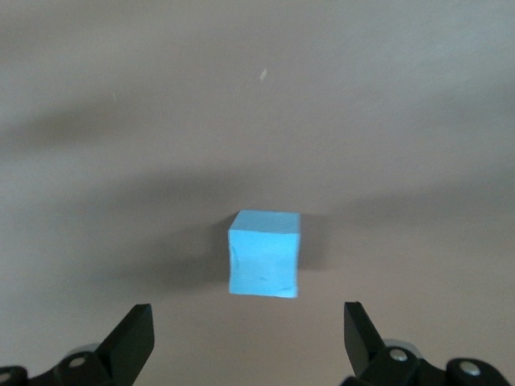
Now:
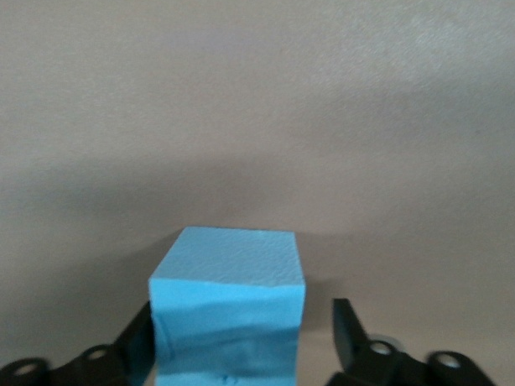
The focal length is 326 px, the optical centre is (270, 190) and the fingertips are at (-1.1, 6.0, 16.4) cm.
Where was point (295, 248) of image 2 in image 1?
[299, 220]
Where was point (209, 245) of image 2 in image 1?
[253, 217]
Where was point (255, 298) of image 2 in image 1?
[276, 238]
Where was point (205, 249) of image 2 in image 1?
[252, 219]
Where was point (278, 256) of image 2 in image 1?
[288, 223]
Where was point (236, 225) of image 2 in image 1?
[268, 209]
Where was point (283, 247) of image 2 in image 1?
[291, 219]
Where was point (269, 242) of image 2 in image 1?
[285, 217]
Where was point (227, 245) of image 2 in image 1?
[263, 218]
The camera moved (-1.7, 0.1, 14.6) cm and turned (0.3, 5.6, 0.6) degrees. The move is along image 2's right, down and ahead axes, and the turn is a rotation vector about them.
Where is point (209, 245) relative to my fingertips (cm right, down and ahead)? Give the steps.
Match in image 1: (253, 217)
Lens distortion: small
Without the rotation = (253, 217) rotated by (-0.3, -5.6, -0.6) degrees = (221, 219)
Disparity in y = 219 − 245 = -26 px
Pixels from centre = 219 − 190 = 29 px
Depth = (focal length × move down − pixels from centre × move ahead) ÷ disparity = (326 × 0.1 − 29 × 14.6) ÷ (-26) = (32.6 − 423.4) ÷ (-26) = -390.8 ÷ (-26) = 15.0 cm
Right of the camera = (x − centre x) × depth ÷ focal length = (209 − 270) × 15.0 ÷ 326 = -2.8 cm
Down from the camera = (y − centre y) × depth ÷ focal length = (245 − 190) × 15.0 ÷ 326 = 2.5 cm
Offset = (right, down, depth) − fingertips = (-2.8, 2.5, 15.0) − (-1.1, 6.0, 16.4) = (-1.7, -3.5, -1.4) cm
Between the fingers? no
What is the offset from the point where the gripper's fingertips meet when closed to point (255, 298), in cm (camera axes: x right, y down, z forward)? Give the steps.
Match in image 1: (276, 238)
Lens distortion: small
Without the rotation = (276, 238) rotated by (-0.3, -5.6, -0.6) degrees = (245, 240)
Disparity in y = 240 − 298 = -58 px
Pixels from centre = 240 − 190 = 50 px
Depth = (focal length × move down − pixels from centre × move ahead) ÷ disparity = (326 × 0.1 − 50 × 14.6) ÷ (-58) = (32.6 − 730) ÷ (-58) = -697.4 ÷ (-58) = 12.0 cm
Right of the camera = (x − centre x) × depth ÷ focal length = (255 − 270) × 12.0 ÷ 326 = -0.6 cm
Down from the camera = (y − centre y) × depth ÷ focal length = (298 − 190) × 12.0 ÷ 326 = 4.0 cm
Offset = (right, down, depth) − fingertips = (-0.6, 4.0, 12.0) − (-1.1, 6.0, 16.4) = (0.5, -2.0, -4.4) cm
Between the fingers? no
